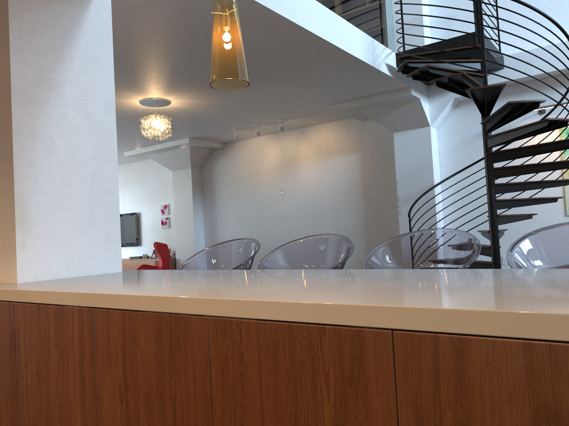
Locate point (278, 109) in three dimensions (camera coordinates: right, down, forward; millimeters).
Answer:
(-101, -1633, 7764)

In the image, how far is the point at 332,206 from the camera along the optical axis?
29.0 feet

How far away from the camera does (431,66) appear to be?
213 inches

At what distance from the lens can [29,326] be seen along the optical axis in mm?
1988

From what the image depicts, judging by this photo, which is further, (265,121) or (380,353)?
(265,121)

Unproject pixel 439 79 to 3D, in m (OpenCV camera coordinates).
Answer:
(1.66, -1.43, 5.27)

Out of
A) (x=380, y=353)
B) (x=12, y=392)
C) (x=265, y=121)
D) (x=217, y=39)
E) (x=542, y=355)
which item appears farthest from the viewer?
(x=265, y=121)

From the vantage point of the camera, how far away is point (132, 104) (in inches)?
277

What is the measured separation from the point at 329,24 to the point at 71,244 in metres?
3.66

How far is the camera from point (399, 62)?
6.33 meters

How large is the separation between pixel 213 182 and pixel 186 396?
30.4 ft

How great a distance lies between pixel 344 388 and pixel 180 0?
3.75 m

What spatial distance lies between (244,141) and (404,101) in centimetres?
376

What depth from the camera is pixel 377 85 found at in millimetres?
6765

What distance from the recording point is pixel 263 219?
9.76 m

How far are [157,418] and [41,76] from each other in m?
1.91

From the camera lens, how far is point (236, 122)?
8.52 meters

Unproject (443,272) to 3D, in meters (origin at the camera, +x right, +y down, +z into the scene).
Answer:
(0.57, 0.21, 1.77)

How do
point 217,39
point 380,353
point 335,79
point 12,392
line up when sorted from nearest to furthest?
1. point 380,353
2. point 217,39
3. point 12,392
4. point 335,79

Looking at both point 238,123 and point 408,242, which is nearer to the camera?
point 408,242

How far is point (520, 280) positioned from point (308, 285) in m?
0.62

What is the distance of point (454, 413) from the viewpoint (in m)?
1.00

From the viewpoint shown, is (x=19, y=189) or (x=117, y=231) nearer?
(x=19, y=189)
